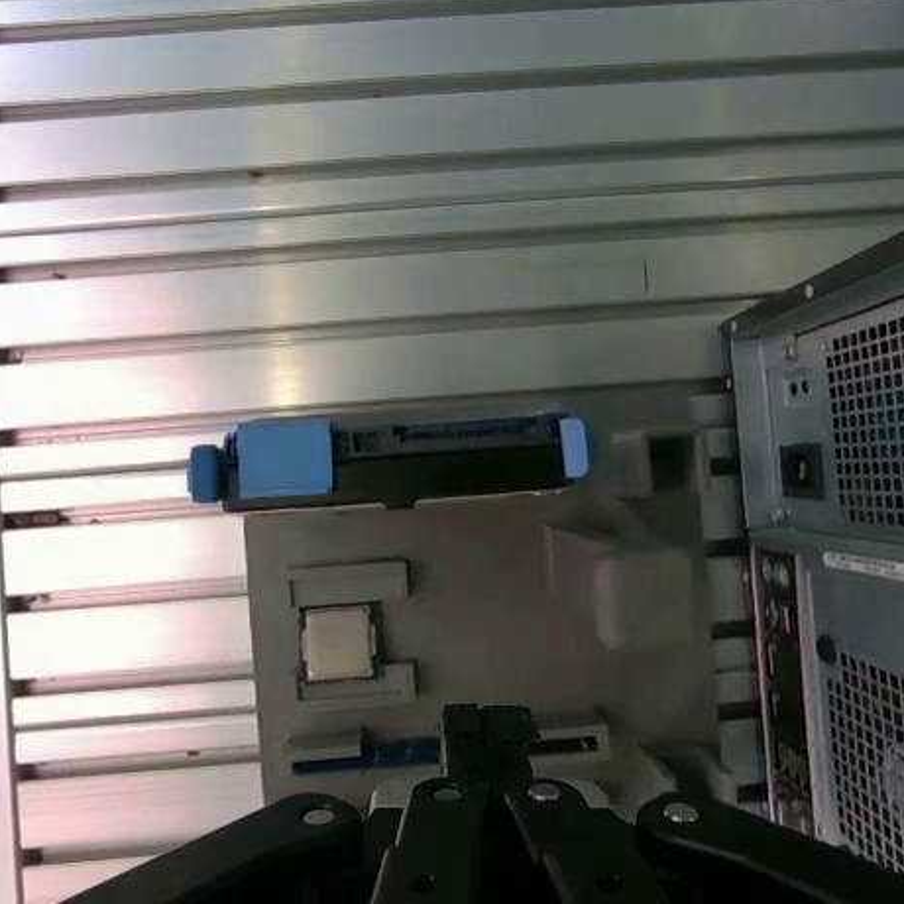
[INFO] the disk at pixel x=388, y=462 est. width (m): 0.023
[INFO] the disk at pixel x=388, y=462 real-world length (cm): 10.9
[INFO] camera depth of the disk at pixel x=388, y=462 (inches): 8.8
